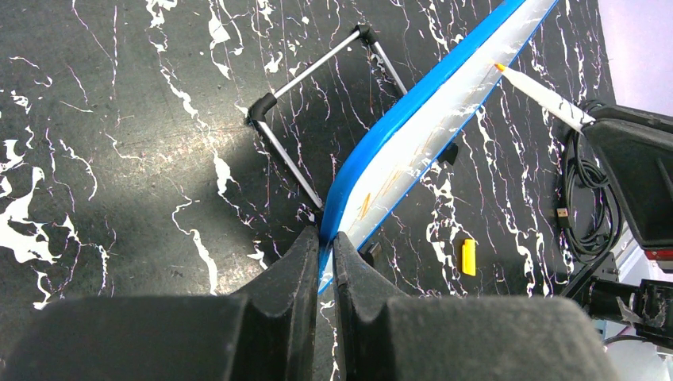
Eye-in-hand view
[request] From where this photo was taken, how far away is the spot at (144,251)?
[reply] ~0.233m.
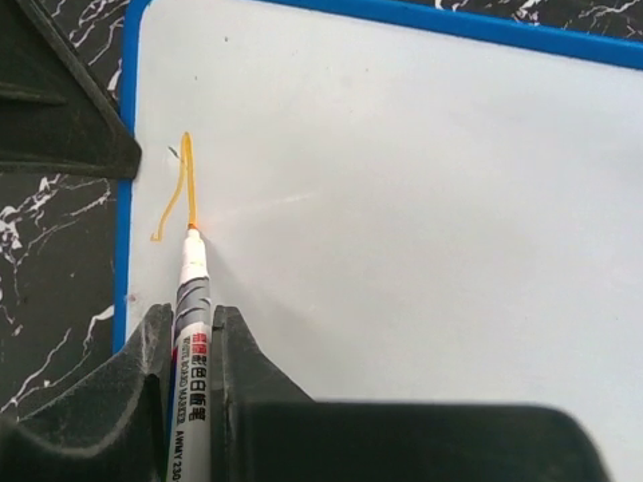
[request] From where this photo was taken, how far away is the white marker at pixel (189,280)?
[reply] ~0.164m.
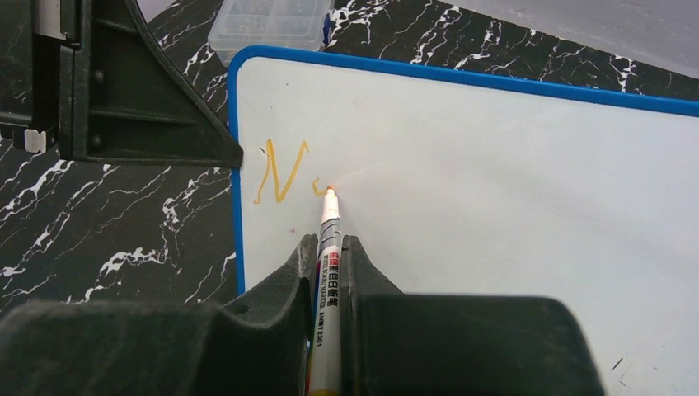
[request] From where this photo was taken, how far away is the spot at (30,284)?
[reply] ~0.335m.
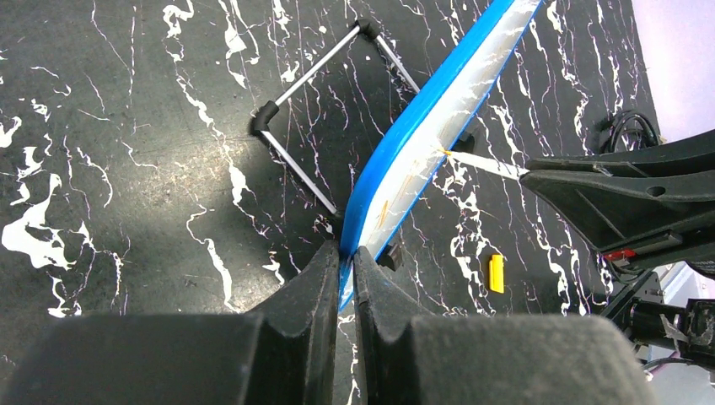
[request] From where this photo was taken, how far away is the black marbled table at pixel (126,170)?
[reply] ~0.239m.
